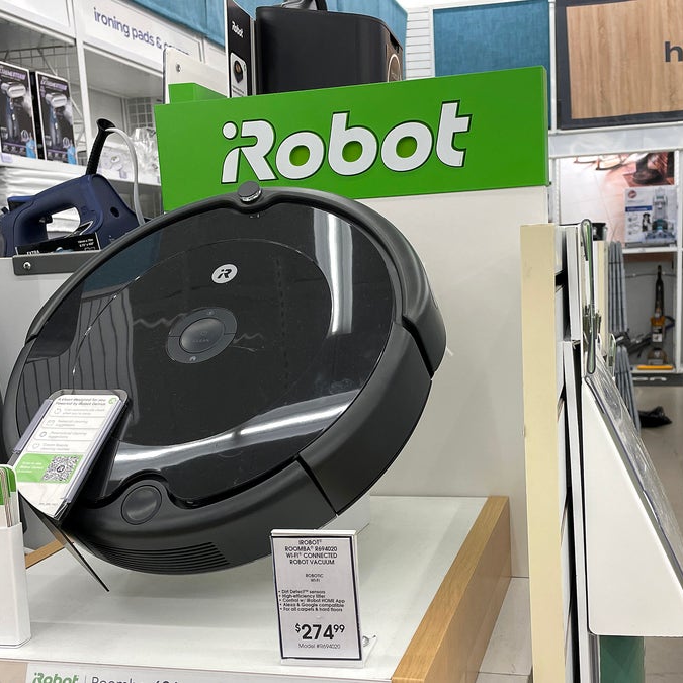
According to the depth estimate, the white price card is 70.9 centimetres from the camera.
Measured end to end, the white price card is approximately 9.0 centimetres.
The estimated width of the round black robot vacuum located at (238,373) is 36.8 centimetres.
